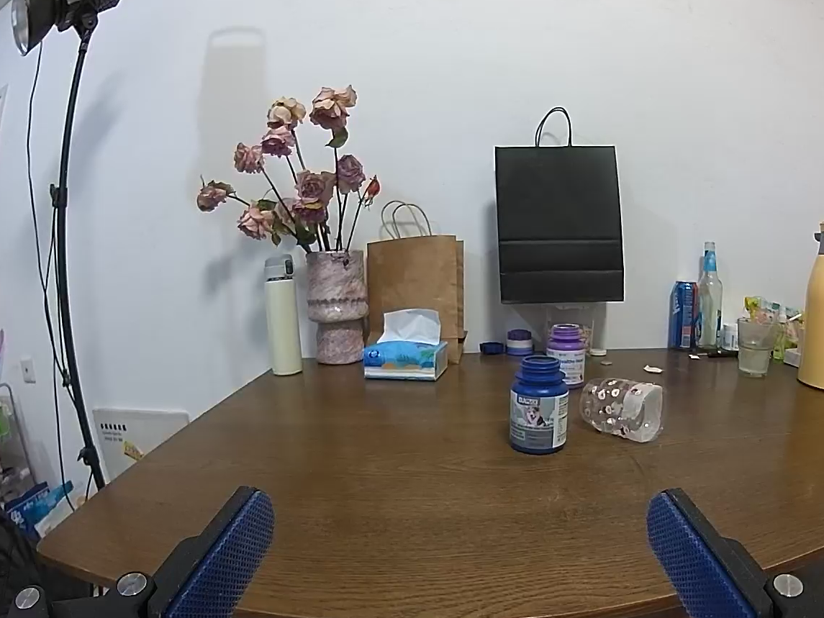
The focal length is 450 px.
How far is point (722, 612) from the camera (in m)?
0.065
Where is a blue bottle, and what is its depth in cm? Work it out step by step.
Position in the image: (540, 395)
Edges: (536, 453), (541, 355)
Size in pixels = sqrt((541 - 536)^2 + (453 - 355)^2) = 98 px
Real size ≈ 10.5 cm
Depth = focal length * real size / size in pixels = 450 * 10.5 / 98 = 48.2 cm
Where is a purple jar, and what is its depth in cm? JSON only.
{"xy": [568, 347], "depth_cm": 68.8}
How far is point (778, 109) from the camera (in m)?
0.853
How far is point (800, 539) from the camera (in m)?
0.258
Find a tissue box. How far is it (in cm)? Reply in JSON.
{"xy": [383, 360], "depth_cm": 77.2}
